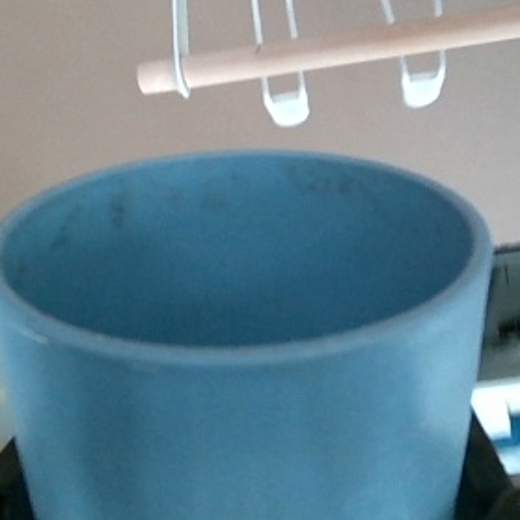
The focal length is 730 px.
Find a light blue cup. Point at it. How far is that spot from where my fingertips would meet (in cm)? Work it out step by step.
Where the fingertips would meet: pixel (258, 447), depth ≈ 16.4 cm
Light blue cup: pixel (291, 351), depth ≈ 8.2 cm
Forward = object depth - fingertip depth = 8.2 - 16.4 = -8.2 cm
Right of the fingertips ≈ 0.9 cm
Down from the fingertips ≈ -4.2 cm
Total distance = √(forward² + right² + down²) = √((-8.2)² + 0.9² + (-4.2)²) = 9.3 cm
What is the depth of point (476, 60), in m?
0.604
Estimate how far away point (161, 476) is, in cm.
8.5
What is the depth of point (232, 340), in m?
0.144
